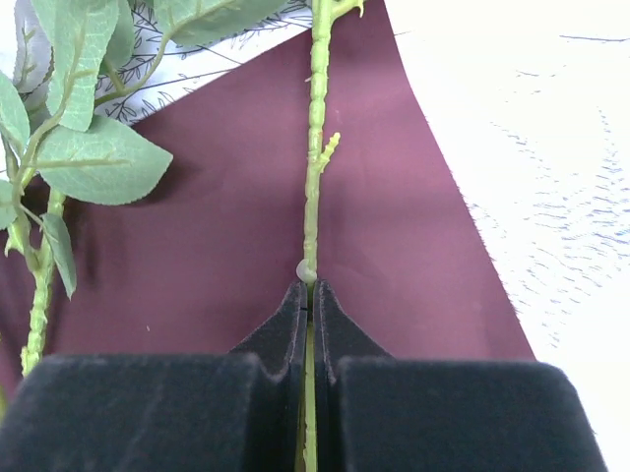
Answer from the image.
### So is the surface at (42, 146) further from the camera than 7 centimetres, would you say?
yes

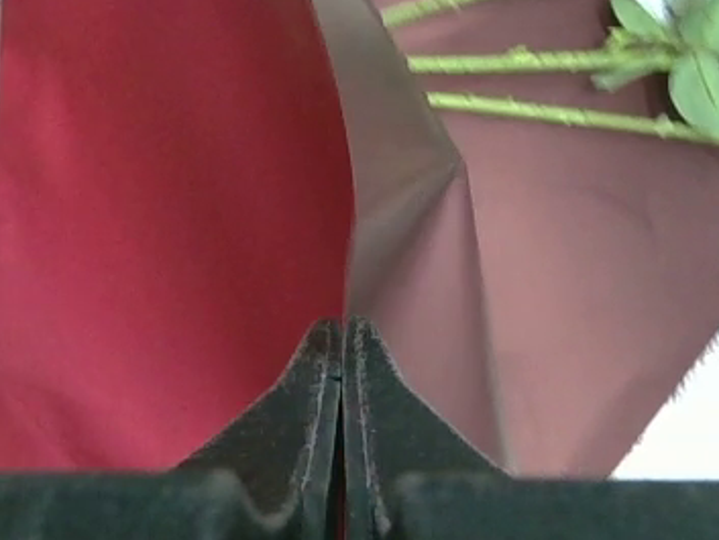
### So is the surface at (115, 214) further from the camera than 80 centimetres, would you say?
no

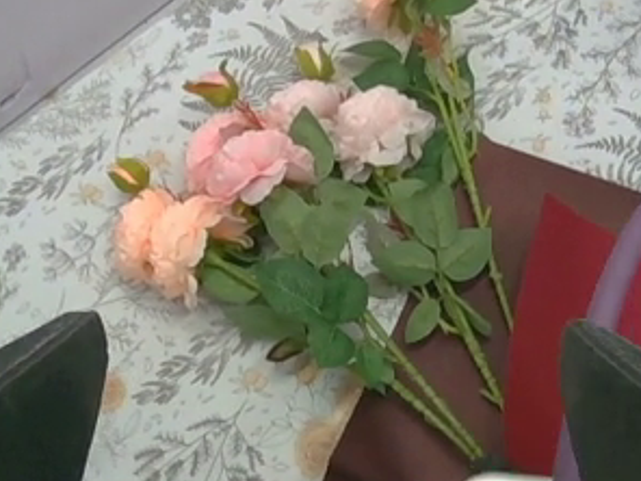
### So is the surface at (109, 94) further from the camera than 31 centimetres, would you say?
yes

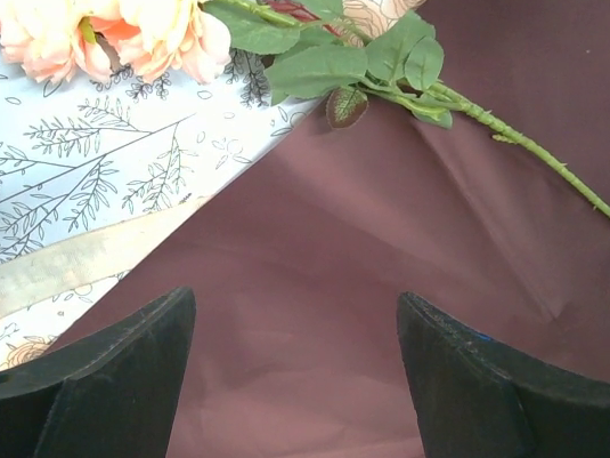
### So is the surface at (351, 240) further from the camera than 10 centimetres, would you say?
yes

